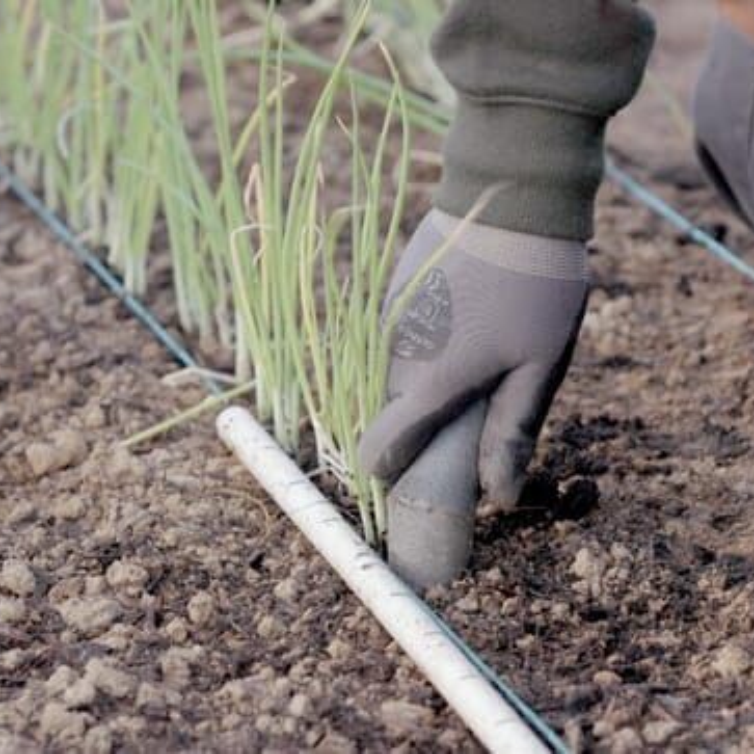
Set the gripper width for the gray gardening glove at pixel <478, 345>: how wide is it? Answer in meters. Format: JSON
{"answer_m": 0.11}
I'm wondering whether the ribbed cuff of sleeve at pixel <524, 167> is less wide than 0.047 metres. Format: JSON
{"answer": false}
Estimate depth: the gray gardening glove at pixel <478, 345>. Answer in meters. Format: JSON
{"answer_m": 1.58}
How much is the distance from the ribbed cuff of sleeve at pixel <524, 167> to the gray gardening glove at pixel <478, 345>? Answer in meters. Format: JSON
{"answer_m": 0.10}
